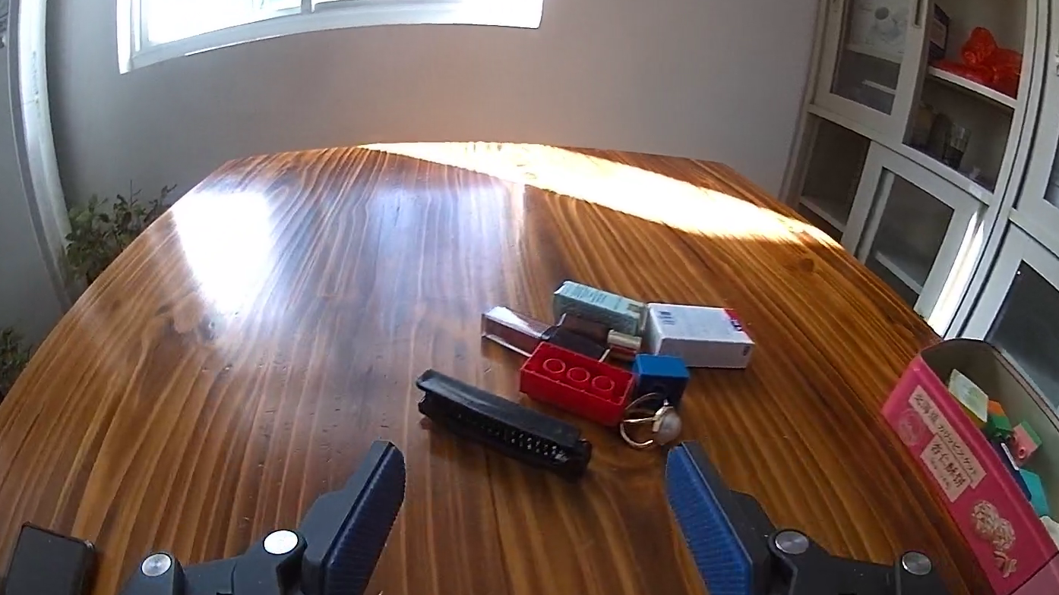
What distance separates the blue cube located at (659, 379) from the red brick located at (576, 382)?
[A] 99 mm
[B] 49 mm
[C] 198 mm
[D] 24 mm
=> B
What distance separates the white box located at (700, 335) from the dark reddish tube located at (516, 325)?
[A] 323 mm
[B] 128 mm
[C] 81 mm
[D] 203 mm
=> B
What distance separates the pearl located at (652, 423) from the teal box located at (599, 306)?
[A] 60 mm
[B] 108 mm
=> B
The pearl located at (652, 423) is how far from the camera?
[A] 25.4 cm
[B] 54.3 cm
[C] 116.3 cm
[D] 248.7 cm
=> A
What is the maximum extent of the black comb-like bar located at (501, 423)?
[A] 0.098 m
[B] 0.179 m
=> A
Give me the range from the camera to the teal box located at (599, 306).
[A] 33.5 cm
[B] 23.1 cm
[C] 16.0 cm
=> A
